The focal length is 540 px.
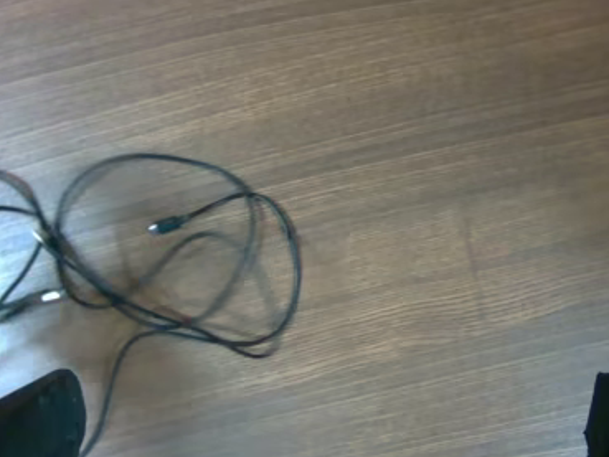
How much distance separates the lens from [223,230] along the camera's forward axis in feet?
1.386

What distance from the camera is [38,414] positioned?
8.5 centimetres

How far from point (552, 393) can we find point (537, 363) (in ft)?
0.081

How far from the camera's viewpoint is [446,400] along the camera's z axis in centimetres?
40.3

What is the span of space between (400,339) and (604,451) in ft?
1.051

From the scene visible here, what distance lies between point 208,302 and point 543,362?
0.852ft

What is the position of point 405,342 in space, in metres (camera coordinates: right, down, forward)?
(0.077, 0.086, 0.407)

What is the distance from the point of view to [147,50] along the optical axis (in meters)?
0.435

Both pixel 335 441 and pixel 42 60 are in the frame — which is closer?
pixel 335 441

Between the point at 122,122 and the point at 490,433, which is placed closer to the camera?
the point at 490,433

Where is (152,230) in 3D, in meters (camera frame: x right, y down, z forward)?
(-0.116, 0.001, 0.424)

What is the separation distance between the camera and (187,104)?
43.0cm

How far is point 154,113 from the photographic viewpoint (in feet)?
1.416

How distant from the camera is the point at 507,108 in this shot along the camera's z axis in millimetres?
411

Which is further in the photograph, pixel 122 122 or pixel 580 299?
pixel 122 122

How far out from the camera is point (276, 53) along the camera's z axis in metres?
0.427

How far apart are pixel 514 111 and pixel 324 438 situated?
0.958 ft

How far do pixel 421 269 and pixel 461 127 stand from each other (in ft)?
0.382

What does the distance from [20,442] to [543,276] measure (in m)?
0.392

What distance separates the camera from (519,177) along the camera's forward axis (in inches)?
16.03

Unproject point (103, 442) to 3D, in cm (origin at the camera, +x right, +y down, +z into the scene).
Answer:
(-15.0, 16.1, 42.0)
